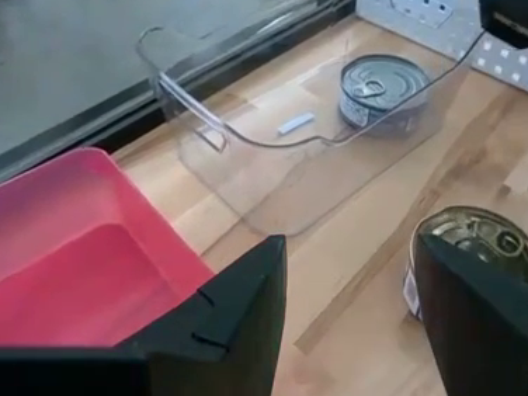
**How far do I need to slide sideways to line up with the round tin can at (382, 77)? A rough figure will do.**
right: 5 cm

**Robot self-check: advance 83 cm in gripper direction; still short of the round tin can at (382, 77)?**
no

